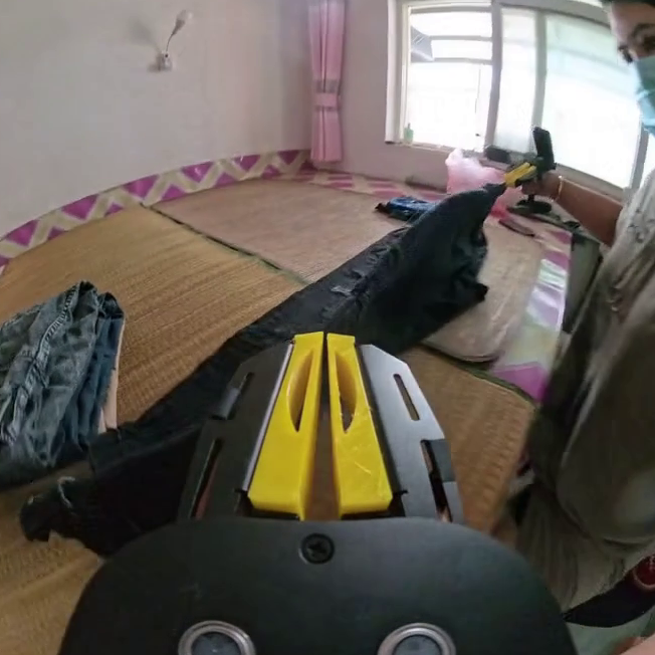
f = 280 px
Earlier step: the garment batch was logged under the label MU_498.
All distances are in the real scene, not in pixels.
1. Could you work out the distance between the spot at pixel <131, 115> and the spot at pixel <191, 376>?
About 2.41 m
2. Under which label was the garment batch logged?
MU_498
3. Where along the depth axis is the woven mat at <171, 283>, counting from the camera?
About 0.77 m
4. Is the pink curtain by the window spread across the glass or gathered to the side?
Gathered to the side
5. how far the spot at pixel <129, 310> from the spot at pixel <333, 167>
About 2.89 m
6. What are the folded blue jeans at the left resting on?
The folded blue jeans are on the woven mat.
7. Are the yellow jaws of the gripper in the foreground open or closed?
Nearly closed
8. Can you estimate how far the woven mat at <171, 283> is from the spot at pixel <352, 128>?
About 2.65 m
